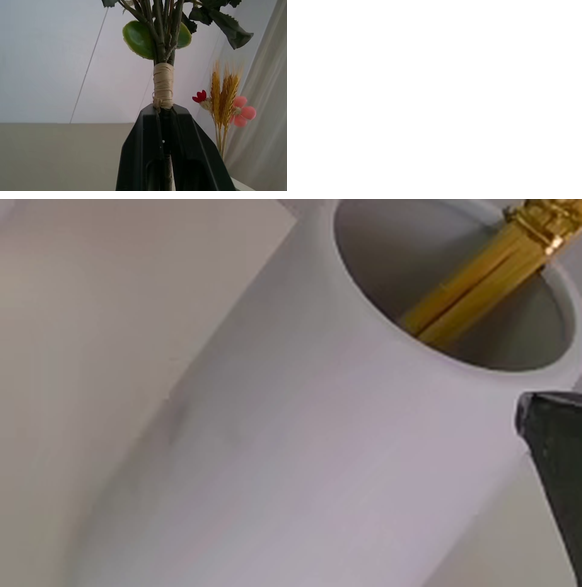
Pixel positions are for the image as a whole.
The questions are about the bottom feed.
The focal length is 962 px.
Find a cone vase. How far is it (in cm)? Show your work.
Pixel: (291, 515)
Endpoints: (191, 367), (444, 557)
Size in pixels = √((444 - 191)² + (557 - 367)²) = 316 px
Real size ≈ 6.7 cm
Depth = focal length · real size / size in pixels = 962 · 6.7 / 316 = 20.4 cm
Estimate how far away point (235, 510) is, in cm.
19.8
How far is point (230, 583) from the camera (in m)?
0.208
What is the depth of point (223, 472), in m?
0.197
